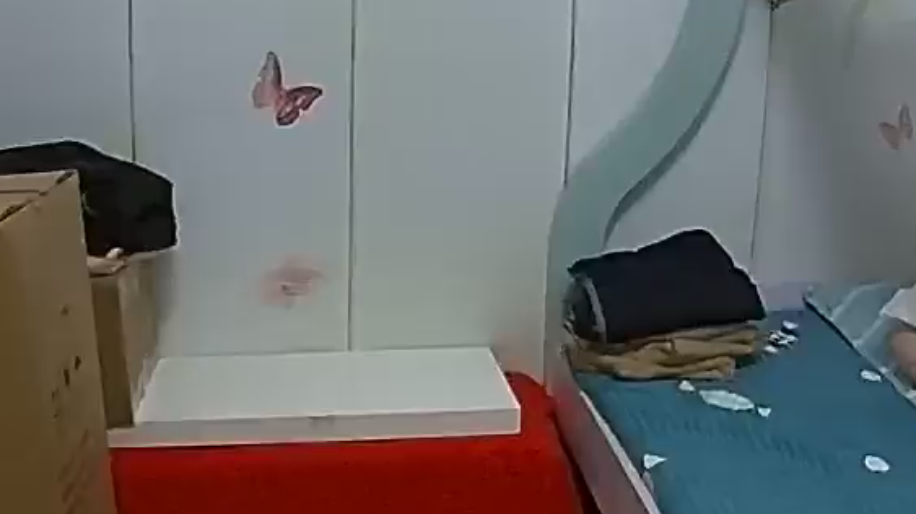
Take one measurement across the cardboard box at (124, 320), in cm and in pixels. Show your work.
Real size ≈ 27.5 cm
Opposite edges: (124, 259), (124, 426)
Size in the image = 426 - 259 = 167 px
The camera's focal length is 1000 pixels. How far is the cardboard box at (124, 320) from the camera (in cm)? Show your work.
Depth = focal length × real size / size in the image = 1000 × 27.5 / 167 = 164.7 cm
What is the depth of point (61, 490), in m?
1.267
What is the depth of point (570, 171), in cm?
184.2
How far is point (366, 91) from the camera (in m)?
1.787
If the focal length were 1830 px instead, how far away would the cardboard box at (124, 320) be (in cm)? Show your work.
Depth = focal length × real size / size in the image = 1830 × 27.5 / 167 = 301.3 cm
